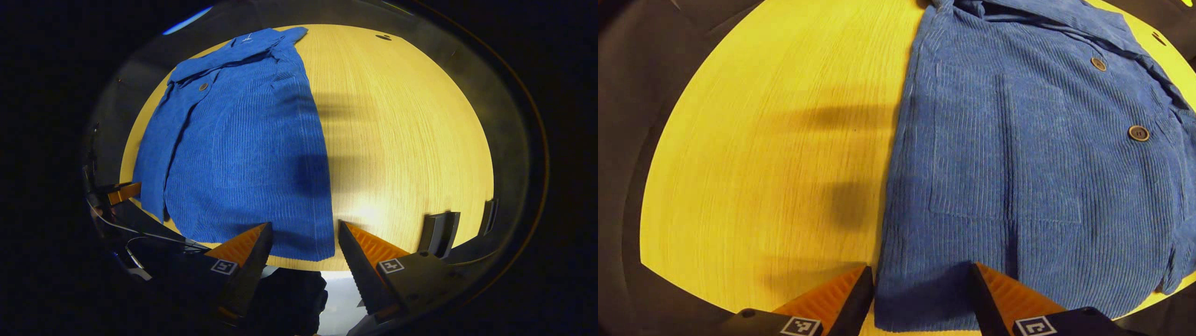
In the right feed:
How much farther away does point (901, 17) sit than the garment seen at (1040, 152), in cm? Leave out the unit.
8.4
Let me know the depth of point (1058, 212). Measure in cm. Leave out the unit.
14.3
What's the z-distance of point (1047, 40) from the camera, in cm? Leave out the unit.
20.3
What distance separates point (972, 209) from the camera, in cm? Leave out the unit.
15.3
